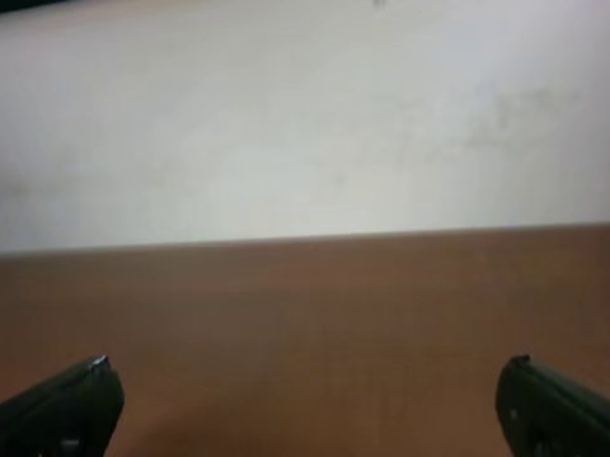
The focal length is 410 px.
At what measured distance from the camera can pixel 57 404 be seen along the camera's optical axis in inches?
2.91

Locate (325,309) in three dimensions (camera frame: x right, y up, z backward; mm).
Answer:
(25, -96, -493)

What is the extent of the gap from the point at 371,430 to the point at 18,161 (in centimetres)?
71.2

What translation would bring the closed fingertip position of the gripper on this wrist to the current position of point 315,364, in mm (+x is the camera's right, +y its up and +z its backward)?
(11, -101, -315)

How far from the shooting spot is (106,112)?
0.637m

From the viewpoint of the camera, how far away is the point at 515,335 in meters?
0.407

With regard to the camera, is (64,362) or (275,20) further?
(275,20)

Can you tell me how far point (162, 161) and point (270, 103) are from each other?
20.3 cm

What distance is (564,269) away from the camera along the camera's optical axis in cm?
49.7

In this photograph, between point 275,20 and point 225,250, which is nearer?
point 275,20

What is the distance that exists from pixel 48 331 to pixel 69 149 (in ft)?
1.006

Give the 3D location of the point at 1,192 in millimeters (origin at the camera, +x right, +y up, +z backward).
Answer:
(-541, 65, -731)

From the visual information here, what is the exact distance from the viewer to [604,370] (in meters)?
0.354

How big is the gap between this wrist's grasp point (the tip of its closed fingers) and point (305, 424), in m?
0.284

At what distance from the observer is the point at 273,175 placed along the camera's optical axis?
0.639 m

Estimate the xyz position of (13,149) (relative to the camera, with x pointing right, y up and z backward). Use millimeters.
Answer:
(-491, 134, -690)

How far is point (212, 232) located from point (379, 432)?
0.456m

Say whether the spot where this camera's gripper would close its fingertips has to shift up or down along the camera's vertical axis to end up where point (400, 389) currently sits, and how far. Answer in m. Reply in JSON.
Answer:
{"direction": "down", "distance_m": 0.109}

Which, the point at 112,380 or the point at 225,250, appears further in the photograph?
the point at 225,250

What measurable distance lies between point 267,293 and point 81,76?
0.435 m

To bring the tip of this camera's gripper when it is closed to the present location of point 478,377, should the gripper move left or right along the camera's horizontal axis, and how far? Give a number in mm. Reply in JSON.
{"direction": "right", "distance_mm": 155}

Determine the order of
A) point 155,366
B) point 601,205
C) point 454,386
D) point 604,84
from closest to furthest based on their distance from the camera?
point 454,386
point 155,366
point 604,84
point 601,205

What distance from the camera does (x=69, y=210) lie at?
0.725 m

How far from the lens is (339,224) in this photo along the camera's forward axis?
0.657 metres

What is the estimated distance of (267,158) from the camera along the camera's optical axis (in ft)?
2.063

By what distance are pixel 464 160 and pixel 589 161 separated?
0.541 feet

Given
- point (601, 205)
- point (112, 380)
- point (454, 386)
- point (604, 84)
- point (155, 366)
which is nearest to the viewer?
point (112, 380)
